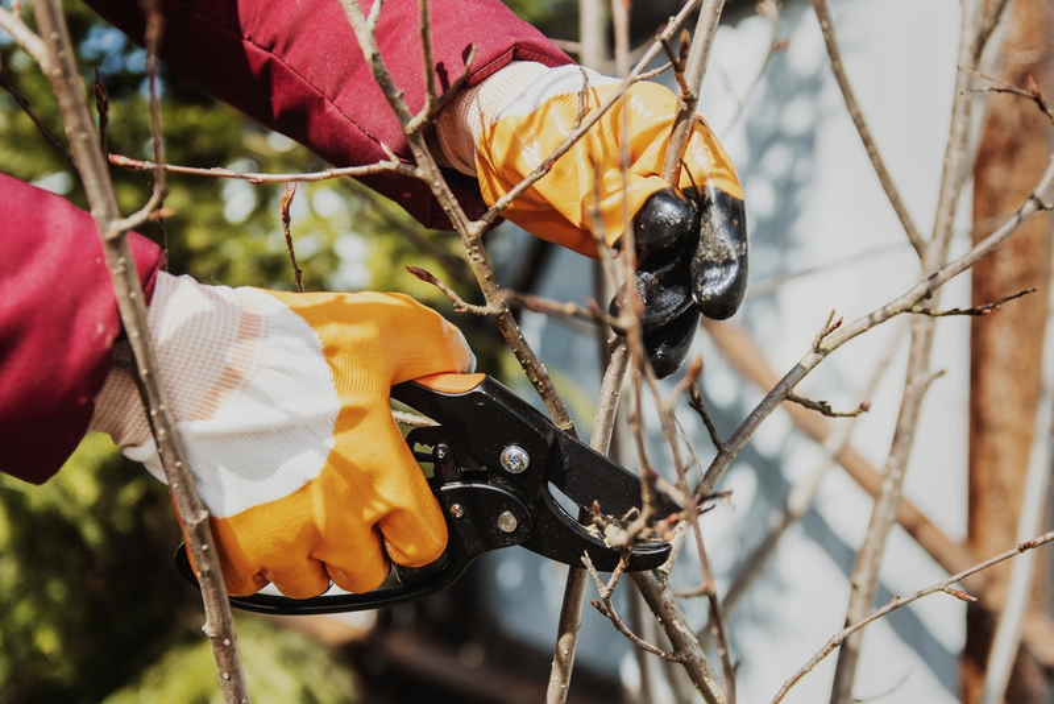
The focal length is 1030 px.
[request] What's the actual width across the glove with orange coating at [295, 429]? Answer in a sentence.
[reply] The estimated width of the glove with orange coating at [295, 429] is 0.123 metres.
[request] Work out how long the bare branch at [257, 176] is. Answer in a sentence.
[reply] Taking its longest dimension, the bare branch at [257, 176] measures about 0.118 metres.
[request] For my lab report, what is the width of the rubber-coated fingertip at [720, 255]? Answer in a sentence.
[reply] The rubber-coated fingertip at [720, 255] is roughly 0.022 metres across.
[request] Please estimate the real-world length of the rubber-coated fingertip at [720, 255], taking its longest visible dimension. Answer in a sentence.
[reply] The longest measurement of the rubber-coated fingertip at [720, 255] is around 0.052 metres.
